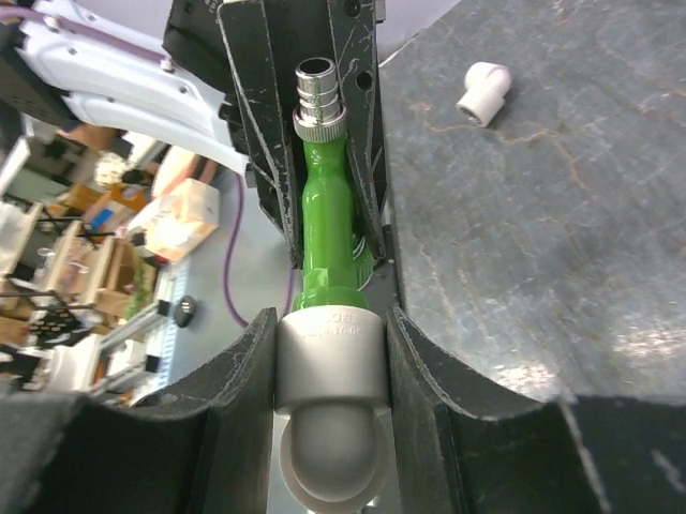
Input: Is the white elbow fitting at [487, 79]'s width under 1 inch?
Output: No.
Input: Where along the depth axis is the white elbow fitting at [487, 79], counting from the camera, in inches? A rough figure will do. Tell me briefly.
Output: Roughly 16 inches.
